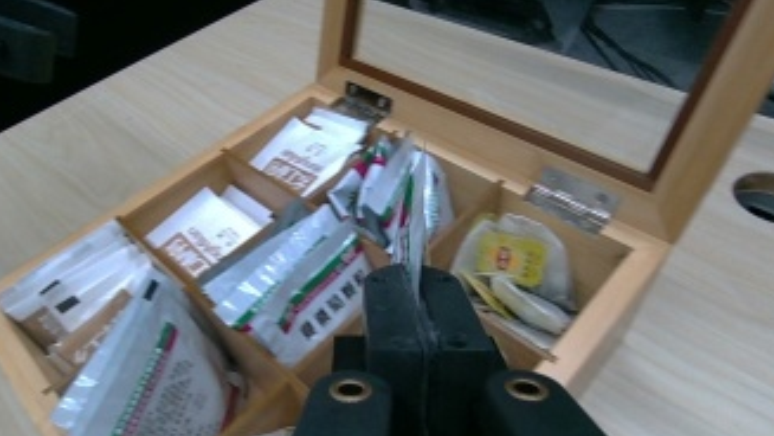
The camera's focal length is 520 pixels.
(1) To make 'the lid is ___ the camera than the thin white tea packet at (207, 228)' false, which would you put in the blank, farther from or closer to?
Solution: closer to
(2) From the camera's view, can you rule out the lid being to the left of the thin white tea packet at (207, 228)?
Solution: yes
(3) Is a small leftward camera yaw a good way to centre the thin white tea packet at (207, 228)?
Solution: yes
(4) If you rotated this photo by 180 degrees, would the thin white tea packet at (207, 228) be the higher of the two, compared with the lid?
Solution: yes
(5) If the photo is revealed on screen with a downward wipe, which of the lid or the thin white tea packet at (207, 228) shows up first?
Solution: the lid
(6) Sorting the image centre and the lid by x ascending, which comes first, the object or the centre?
Solution: the centre
